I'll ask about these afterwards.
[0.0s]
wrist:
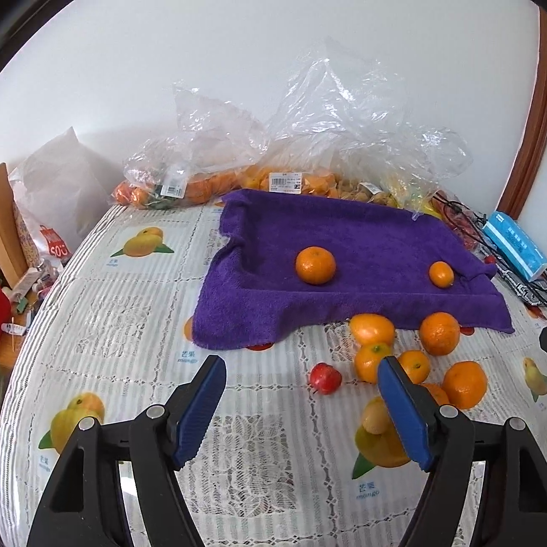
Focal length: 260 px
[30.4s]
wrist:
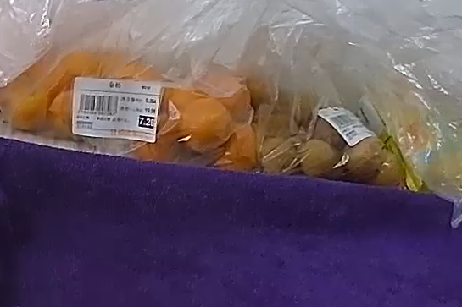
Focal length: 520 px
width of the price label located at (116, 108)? approx. 3.7 cm
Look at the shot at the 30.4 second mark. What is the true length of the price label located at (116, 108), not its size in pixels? approx. 5.6 cm
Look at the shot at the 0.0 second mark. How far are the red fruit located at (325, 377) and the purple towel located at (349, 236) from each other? approx. 23.6 cm
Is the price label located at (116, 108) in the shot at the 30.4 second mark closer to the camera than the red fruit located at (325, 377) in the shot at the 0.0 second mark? no
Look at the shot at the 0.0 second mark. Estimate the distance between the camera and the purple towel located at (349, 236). approx. 36.2 cm
